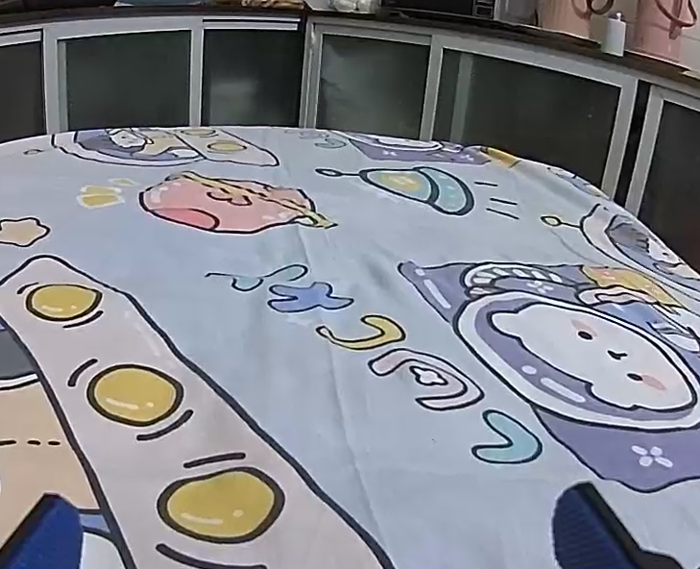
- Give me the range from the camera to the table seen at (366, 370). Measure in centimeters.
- about 30.7 centimeters
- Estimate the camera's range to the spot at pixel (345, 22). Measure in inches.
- about 70.6 inches
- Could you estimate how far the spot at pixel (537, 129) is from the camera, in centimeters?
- about 150.7 centimeters
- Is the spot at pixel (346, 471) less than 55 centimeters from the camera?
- yep
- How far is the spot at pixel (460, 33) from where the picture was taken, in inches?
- about 61.1 inches
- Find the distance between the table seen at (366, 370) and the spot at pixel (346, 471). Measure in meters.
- about 0.080 meters
